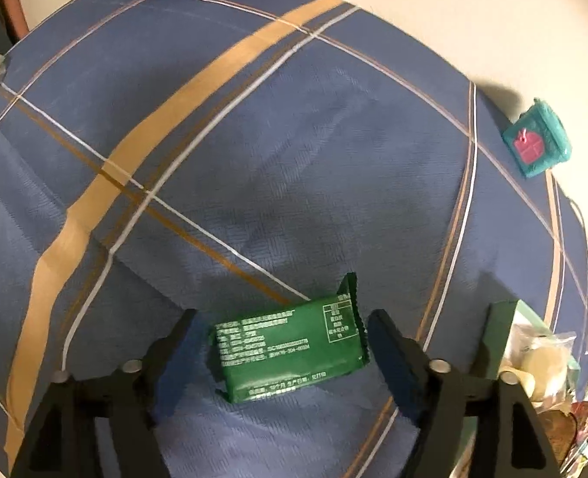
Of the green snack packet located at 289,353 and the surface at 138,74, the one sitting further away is the surface at 138,74.
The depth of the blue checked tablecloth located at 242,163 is 155 mm.
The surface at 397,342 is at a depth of 84 mm.
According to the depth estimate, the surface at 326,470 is 117 mm from the camera.
